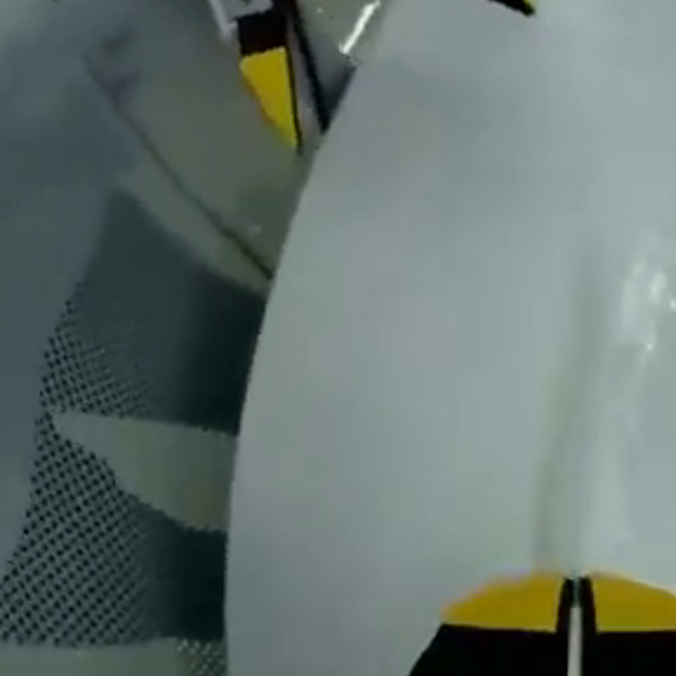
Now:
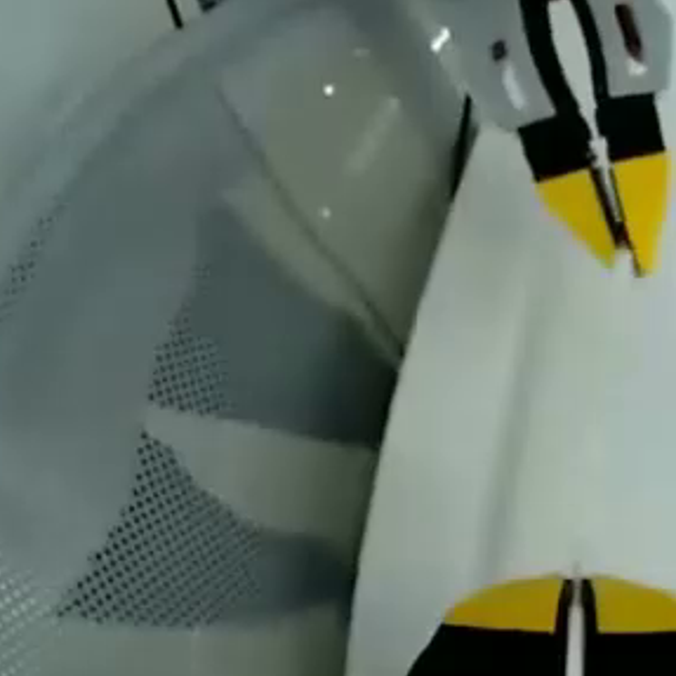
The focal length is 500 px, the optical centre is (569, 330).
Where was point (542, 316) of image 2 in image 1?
[417, 221]
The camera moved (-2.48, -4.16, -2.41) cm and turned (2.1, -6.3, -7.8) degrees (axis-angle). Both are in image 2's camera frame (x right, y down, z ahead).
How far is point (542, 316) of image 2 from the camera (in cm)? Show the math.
Match in image 1: (417, 221)
Lens distortion: too large to triangulate
Estimated depth ~ 24.5 cm
